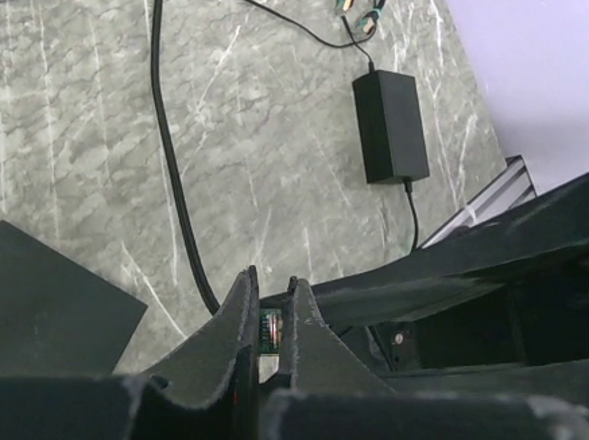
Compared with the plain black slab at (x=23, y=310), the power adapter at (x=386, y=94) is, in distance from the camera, farther.
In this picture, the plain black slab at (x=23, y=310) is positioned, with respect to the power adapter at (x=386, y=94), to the left.
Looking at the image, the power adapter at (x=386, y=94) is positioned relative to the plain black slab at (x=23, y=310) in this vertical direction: up.
